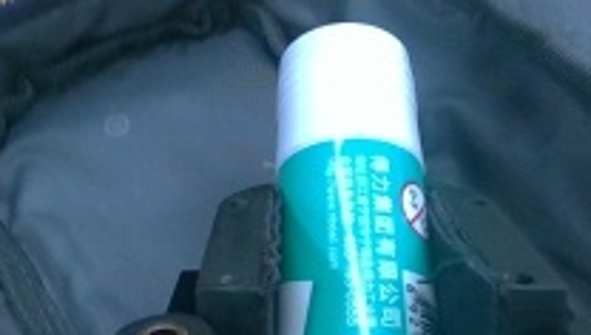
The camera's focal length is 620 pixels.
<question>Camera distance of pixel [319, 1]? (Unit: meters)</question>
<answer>0.179 m.</answer>
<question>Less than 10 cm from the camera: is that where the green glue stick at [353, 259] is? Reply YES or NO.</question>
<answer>YES.</answer>
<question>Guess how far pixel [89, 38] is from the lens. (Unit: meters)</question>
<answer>0.167 m.</answer>
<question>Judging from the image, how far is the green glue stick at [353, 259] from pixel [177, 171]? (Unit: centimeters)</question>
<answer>8.9 cm.</answer>
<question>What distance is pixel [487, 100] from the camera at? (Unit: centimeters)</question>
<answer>14.6 cm.</answer>
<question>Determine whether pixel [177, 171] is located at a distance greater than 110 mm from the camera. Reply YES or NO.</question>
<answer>YES.</answer>
